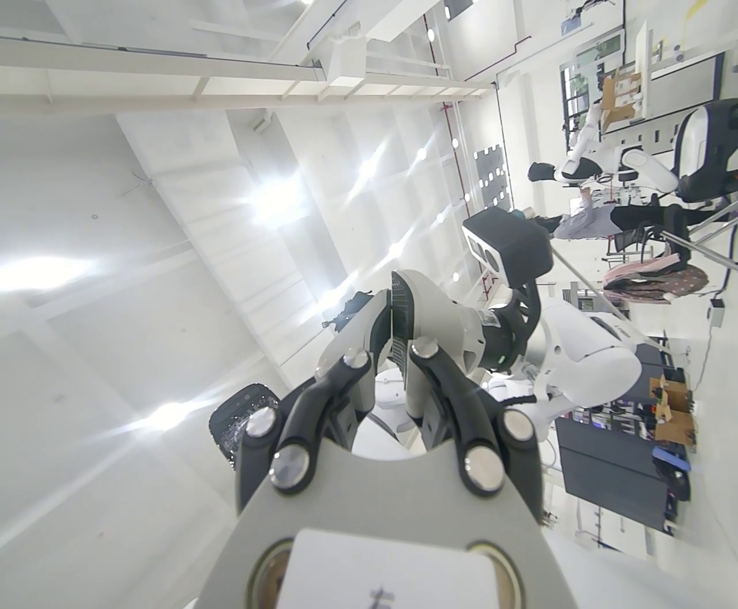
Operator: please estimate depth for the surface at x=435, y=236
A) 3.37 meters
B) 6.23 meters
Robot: B) 6.23 meters
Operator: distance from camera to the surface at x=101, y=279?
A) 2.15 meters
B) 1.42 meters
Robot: A) 2.15 meters
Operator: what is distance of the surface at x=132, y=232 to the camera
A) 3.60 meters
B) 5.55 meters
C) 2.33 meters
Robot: C) 2.33 meters
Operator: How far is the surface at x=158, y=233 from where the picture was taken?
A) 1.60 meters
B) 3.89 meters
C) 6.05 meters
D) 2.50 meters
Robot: D) 2.50 meters
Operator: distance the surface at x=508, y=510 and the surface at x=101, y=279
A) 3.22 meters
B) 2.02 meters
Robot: A) 3.22 meters
